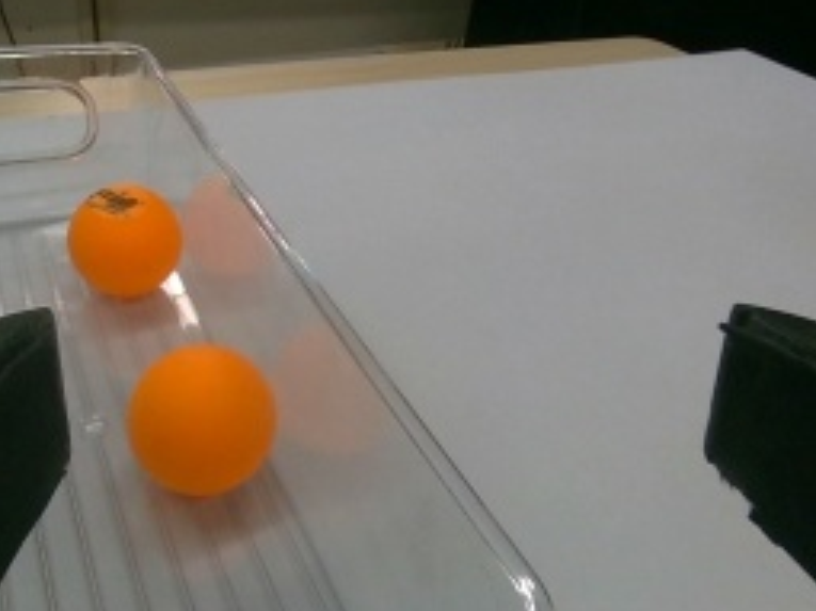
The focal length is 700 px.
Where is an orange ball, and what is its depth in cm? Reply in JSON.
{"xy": [200, 404], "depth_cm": 18.0}
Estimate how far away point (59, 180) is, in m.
0.302
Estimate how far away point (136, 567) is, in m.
0.182
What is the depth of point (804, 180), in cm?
41.9
